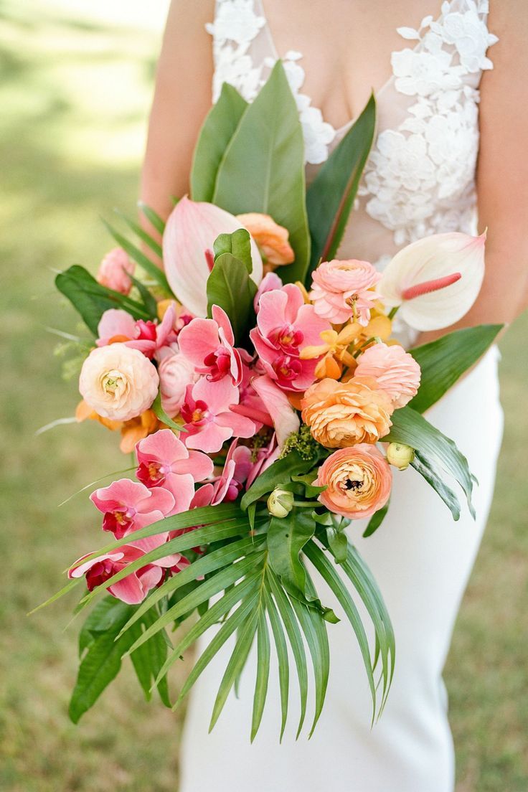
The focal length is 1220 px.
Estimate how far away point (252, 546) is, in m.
1.005
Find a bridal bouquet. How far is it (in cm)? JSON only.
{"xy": [261, 415], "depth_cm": 102.9}
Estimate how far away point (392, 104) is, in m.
1.227
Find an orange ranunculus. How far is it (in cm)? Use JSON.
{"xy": [346, 412], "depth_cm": 94.1}
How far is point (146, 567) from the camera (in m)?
0.990
